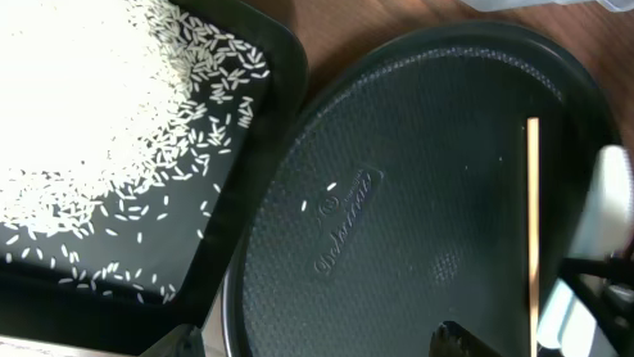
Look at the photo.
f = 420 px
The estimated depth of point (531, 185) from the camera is 0.34 m.
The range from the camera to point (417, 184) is 0.30 m.
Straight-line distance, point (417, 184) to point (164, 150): 0.17 m.
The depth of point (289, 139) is 0.25 m.
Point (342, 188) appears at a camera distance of 0.28 m.
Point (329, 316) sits 0.30 m from the camera.
